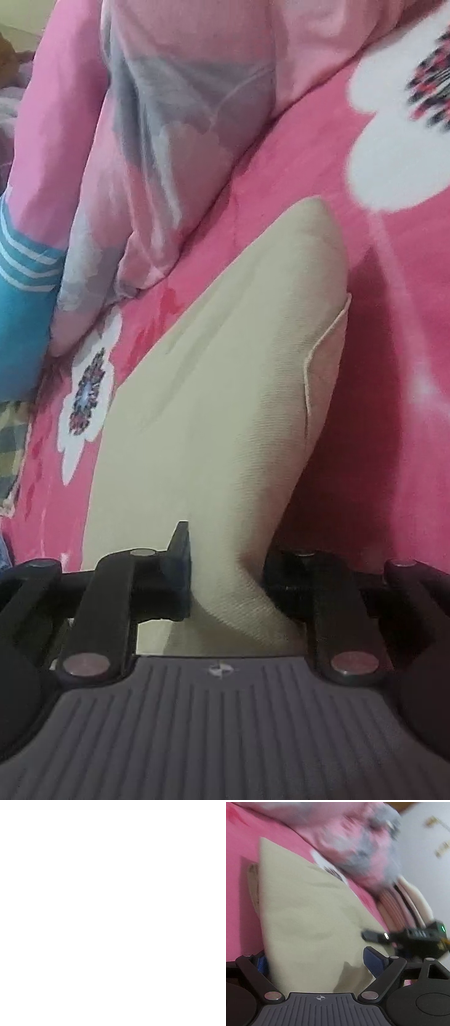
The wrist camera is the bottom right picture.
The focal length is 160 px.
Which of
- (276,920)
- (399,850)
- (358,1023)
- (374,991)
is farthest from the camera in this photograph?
(399,850)

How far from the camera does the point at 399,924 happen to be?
73.1 centimetres

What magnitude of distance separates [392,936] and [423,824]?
2.05 meters

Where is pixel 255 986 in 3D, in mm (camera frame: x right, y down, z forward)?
(-37, 34, 63)

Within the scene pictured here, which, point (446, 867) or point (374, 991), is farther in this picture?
point (446, 867)

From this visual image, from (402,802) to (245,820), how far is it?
7.824 feet

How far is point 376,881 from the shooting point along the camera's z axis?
745 mm

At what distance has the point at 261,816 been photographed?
31.2 centimetres

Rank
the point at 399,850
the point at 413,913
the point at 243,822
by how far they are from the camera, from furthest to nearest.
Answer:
the point at 399,850
the point at 413,913
the point at 243,822

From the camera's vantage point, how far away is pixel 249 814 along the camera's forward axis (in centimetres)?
27.4

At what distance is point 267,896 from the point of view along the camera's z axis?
5.73 inches

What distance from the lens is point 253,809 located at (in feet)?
0.94

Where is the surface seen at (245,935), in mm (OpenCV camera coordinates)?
(-86, 21, 136)

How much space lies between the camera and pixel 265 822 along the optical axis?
31.6 centimetres

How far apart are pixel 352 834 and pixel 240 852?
45.8cm

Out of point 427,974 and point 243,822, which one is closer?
point 427,974

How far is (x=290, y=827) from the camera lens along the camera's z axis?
16.37 inches

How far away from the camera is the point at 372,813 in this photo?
0.65 m

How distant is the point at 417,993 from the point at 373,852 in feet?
2.10

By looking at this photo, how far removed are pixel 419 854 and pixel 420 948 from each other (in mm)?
1749

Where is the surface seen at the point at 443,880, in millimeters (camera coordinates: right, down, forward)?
(1108, -339, 1443)

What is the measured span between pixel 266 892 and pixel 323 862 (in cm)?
36.6

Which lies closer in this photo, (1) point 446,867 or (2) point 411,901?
(2) point 411,901
